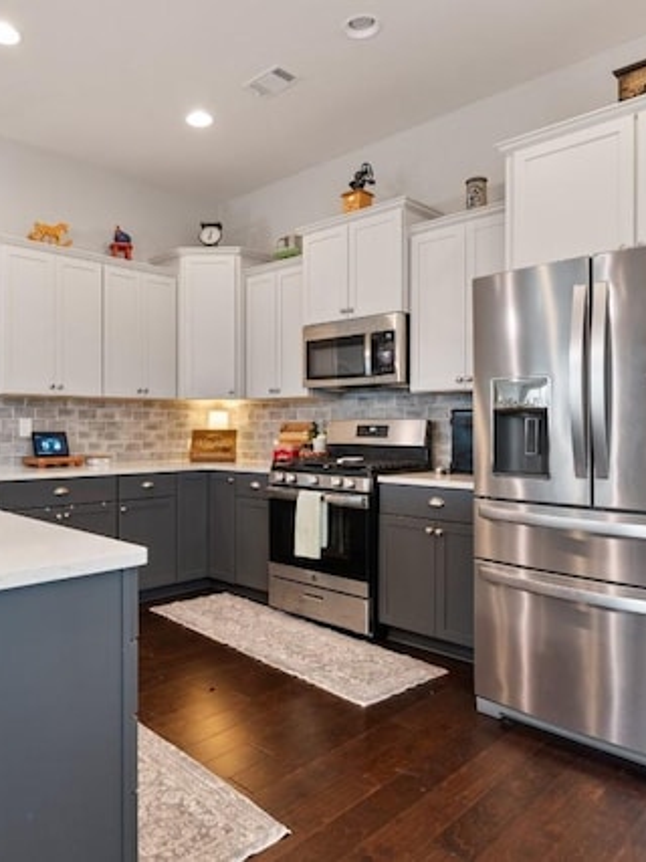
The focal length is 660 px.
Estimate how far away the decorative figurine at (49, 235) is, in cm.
435.2
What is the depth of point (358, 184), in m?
4.12
